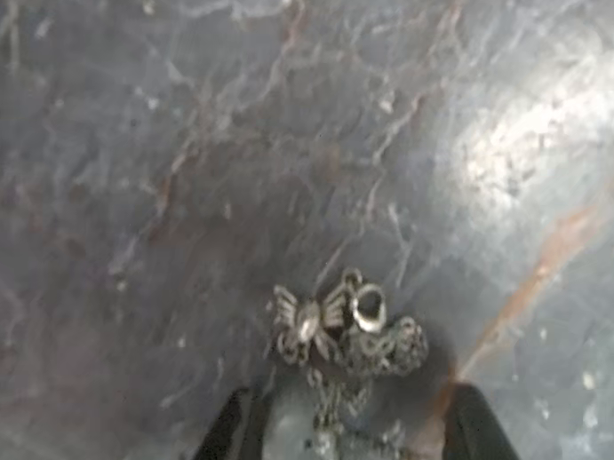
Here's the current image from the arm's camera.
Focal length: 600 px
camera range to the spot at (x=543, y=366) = 0.103 m
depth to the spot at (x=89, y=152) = 0.087 m
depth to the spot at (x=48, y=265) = 0.094 m
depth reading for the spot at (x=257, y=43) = 0.080 m
